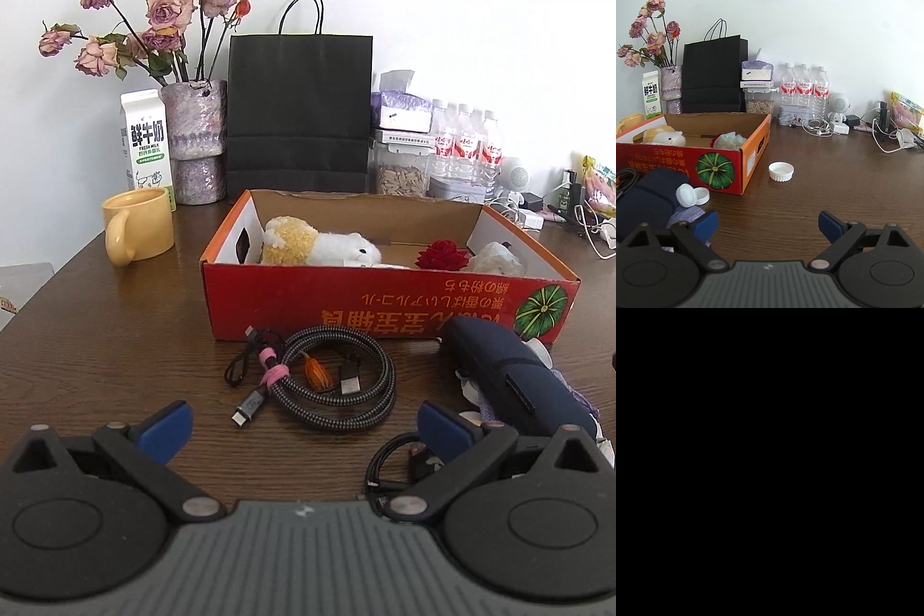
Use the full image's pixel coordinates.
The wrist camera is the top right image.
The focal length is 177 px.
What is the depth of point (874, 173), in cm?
32.6
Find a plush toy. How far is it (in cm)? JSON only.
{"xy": [662, 137], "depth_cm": 33.2}
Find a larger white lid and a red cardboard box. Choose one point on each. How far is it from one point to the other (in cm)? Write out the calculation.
Larger white lid: at (781, 171), depth ~ 29.8 cm
Red cardboard box: at (679, 166), depth ~ 24.0 cm
Difference across the image ~ 15.6 cm
Depth difference = 29.8 - 24.0 = 5.8 cm
Distance = sqrt(difference across the image**2 + depth difference**2) = sqrt(15.6**2 + 5.8**2) = 16.6 cm
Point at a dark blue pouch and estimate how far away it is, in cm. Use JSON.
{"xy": [643, 201], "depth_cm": 16.0}
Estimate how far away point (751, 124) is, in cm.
42.5
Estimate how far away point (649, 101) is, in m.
0.57
